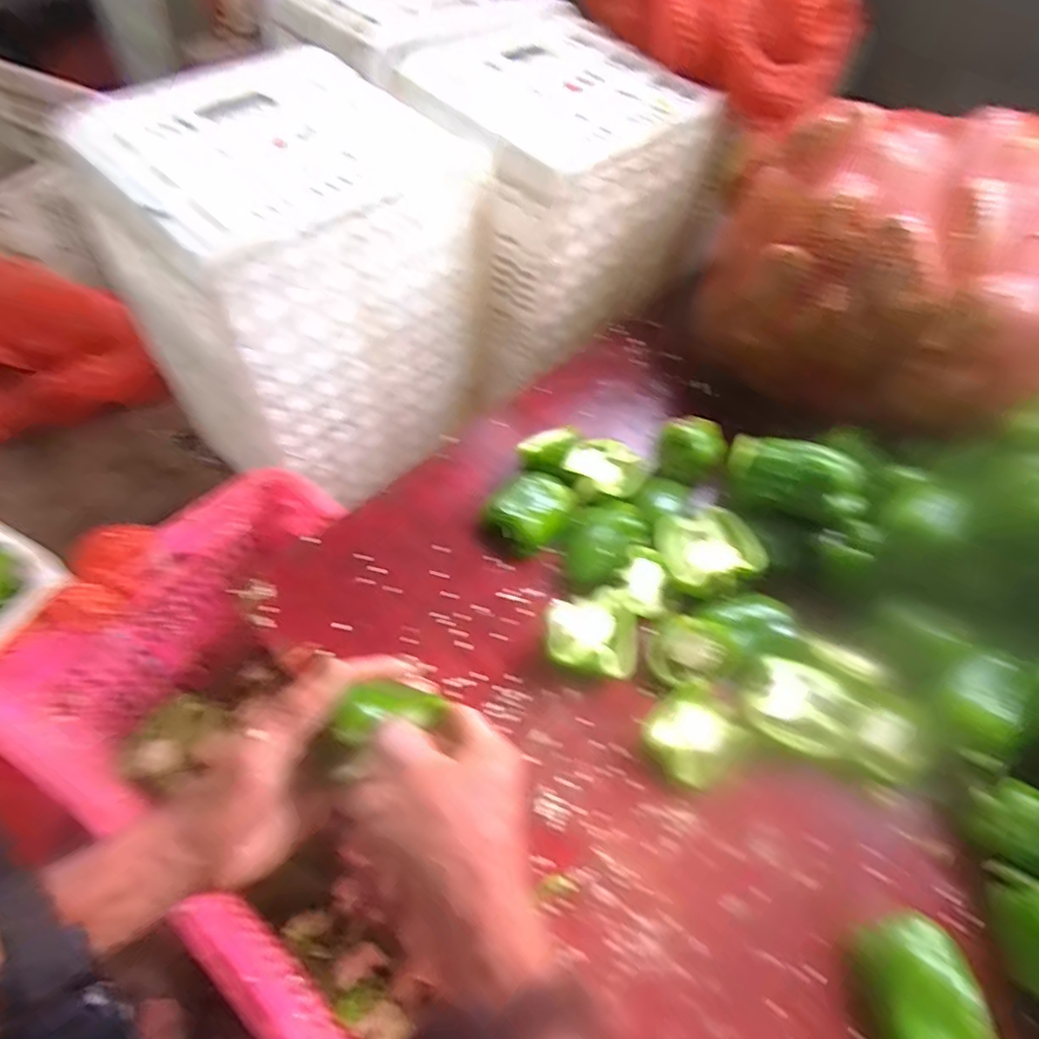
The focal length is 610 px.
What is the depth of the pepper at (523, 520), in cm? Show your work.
Edge pixels: (558, 480), (501, 546)
True size: about 9.3 cm
Apparent size = sqrt((558 - 501)^2 + (546 - 480)^2) = 87 px
Depth = focal length * true size / apparent size = 610 * 9.3 / 87 = 65.2 cm
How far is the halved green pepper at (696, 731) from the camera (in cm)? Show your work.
Edge pixels: (663, 696), (726, 777)
True size: about 8.8 cm
Apparent size = sqrt((726 - 663)^2 + (777 - 696)^2) = 103 px
Depth = focal length * true size / apparent size = 610 * 8.8 / 103 = 52.1 cm
